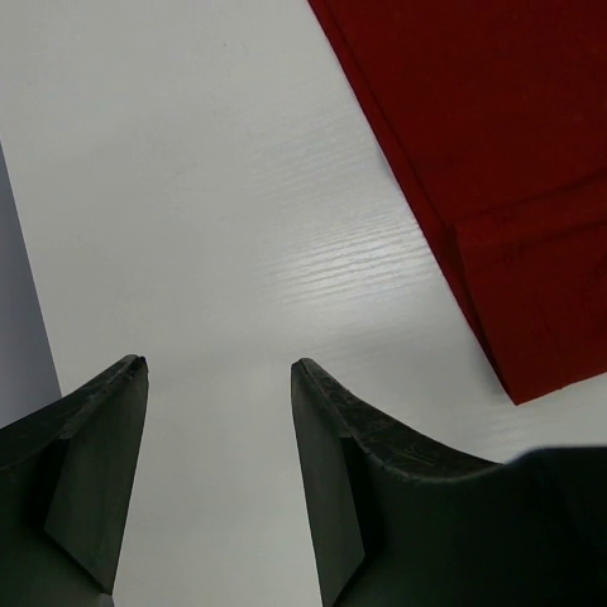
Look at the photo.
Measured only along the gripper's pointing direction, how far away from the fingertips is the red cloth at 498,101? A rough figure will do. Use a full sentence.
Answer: Measured along the approach axis, the fingertips are short of the red cloth at 498,101 by 14 centimetres.
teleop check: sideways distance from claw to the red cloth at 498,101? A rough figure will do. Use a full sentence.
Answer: Lining my fingers up with the red cloth at 498,101 takes a sideways move of 13 centimetres right.
